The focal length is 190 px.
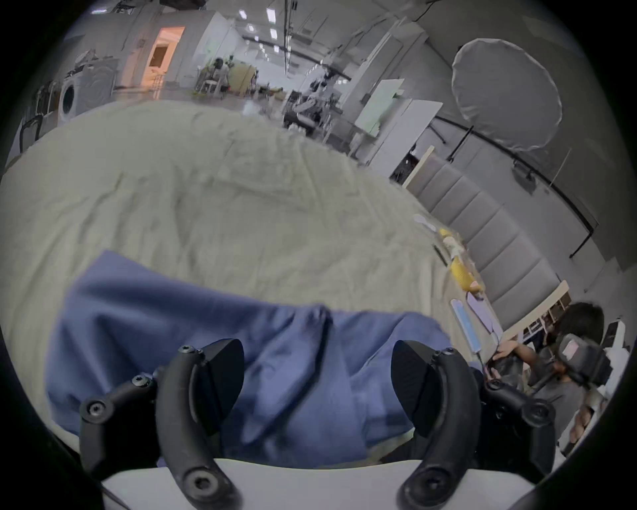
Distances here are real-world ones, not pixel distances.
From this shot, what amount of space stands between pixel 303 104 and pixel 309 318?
14.354ft

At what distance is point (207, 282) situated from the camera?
0.160 m

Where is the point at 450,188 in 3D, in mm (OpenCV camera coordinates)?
(777, -402, 903)

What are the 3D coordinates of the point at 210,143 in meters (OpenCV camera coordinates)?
(-0.254, -0.264, 0.346)

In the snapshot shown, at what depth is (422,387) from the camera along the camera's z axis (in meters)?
0.061

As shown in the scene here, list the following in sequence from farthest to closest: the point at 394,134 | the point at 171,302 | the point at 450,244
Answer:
the point at 394,134 > the point at 450,244 > the point at 171,302

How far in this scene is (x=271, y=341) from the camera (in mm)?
153

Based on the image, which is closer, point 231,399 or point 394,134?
point 231,399

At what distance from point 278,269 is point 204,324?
0.106 m

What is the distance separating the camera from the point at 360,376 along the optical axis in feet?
0.540

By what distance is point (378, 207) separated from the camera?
22.57 inches

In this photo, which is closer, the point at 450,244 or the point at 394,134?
the point at 450,244

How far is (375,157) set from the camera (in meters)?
3.205

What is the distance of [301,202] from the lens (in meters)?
0.348

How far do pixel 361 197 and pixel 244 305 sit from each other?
0.492 metres

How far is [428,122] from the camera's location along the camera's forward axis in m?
1.975

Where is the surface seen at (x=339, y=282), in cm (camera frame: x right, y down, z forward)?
(2.7, 3.6, 25.3)

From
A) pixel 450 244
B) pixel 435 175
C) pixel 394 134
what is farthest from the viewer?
pixel 394 134

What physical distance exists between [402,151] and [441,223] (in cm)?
218.5

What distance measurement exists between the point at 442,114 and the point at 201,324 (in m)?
10.655

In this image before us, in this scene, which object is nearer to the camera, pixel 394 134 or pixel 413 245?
pixel 413 245

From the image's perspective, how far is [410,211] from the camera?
78.4 centimetres

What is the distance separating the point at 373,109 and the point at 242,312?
4.571 m
